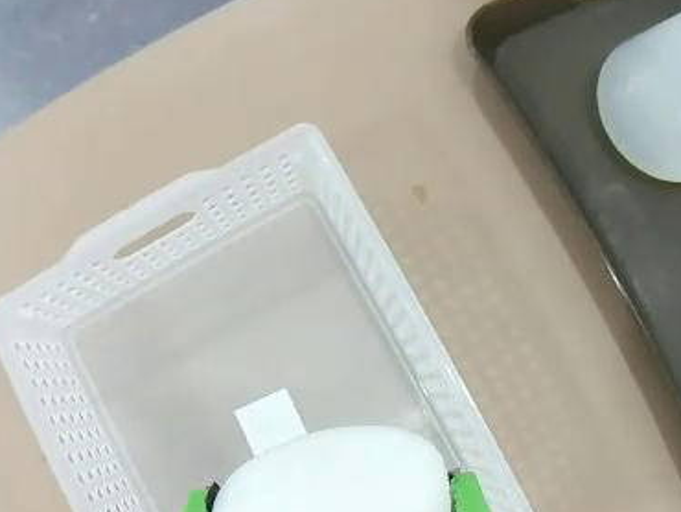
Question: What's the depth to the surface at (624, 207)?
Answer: Roughly 41.4 centimetres.

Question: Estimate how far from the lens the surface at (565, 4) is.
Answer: Roughly 43.9 centimetres.

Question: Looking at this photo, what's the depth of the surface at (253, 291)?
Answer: Roughly 40.9 centimetres.

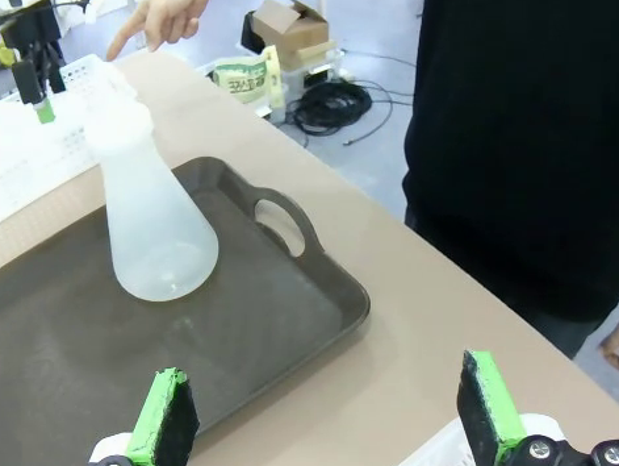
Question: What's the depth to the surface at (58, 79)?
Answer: Roughly 58.0 centimetres.

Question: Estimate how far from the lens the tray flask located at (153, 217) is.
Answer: Roughly 37.4 centimetres.

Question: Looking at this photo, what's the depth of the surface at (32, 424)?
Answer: Roughly 34.5 centimetres.

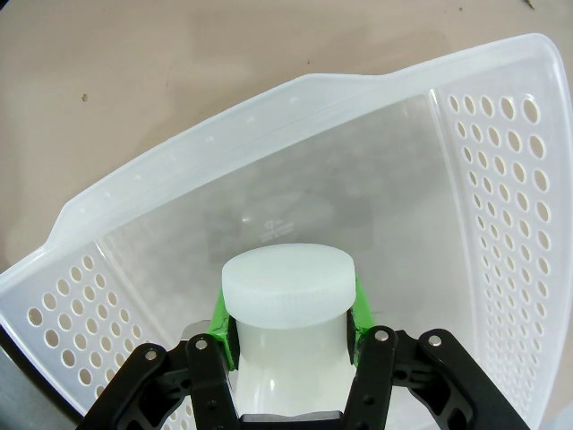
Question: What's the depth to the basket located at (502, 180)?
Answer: Roughly 11.4 centimetres.

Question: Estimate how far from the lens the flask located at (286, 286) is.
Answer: Roughly 11.4 centimetres.

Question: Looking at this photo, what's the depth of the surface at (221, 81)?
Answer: Roughly 13.1 centimetres.

